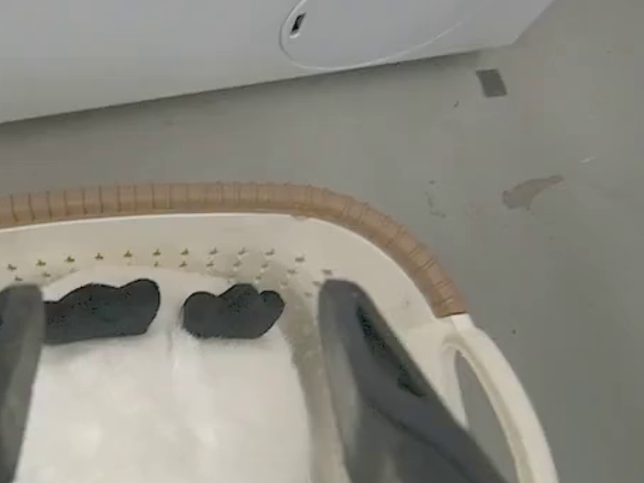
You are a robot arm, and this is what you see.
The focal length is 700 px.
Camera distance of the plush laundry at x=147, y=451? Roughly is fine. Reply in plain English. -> The camera sees the plush laundry at x=147, y=451 at a depth of 25 centimetres.
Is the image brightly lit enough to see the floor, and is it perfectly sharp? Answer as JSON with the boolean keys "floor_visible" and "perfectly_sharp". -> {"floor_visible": true, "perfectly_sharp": false}
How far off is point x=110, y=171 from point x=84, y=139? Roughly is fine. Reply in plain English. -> Going straight from point x=84, y=139 to point x=110, y=171 covers 3 centimetres.
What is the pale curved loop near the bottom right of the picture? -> A basket handle
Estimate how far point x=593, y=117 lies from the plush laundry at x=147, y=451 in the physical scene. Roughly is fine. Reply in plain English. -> Point x=593, y=117 lies at a distance from the plush laundry at x=147, y=451 of about 39 centimetres.
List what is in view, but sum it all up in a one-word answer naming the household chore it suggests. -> Laundry
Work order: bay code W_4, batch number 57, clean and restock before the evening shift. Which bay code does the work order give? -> The work order gives bay code W_4.
